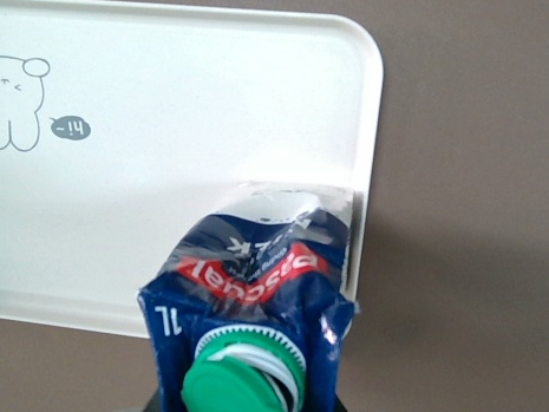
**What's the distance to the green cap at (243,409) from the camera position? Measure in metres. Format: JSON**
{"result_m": 0.10}

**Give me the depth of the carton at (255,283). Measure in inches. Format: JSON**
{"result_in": 5}

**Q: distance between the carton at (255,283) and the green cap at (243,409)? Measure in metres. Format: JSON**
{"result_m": 0.04}

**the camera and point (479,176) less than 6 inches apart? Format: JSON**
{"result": false}

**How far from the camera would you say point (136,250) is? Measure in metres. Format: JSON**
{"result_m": 0.33}

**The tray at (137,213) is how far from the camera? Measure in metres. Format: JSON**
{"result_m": 0.32}

